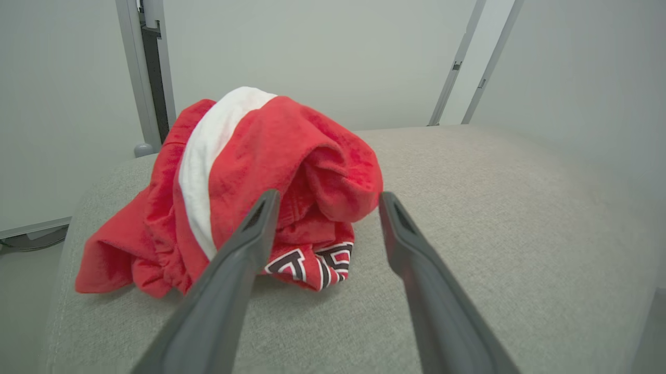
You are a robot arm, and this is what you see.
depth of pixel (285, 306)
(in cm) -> Depth: 19.3 cm.
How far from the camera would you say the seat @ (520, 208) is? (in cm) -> The camera is 35.6 cm from the seat @ (520, 208).
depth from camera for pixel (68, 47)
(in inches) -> Roughly 16.9 in from the viewpoint.
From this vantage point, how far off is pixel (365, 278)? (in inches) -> It's about 8.7 in away.
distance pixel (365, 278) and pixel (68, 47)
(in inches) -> Estimated: 24.9 in.
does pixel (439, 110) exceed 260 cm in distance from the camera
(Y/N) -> N
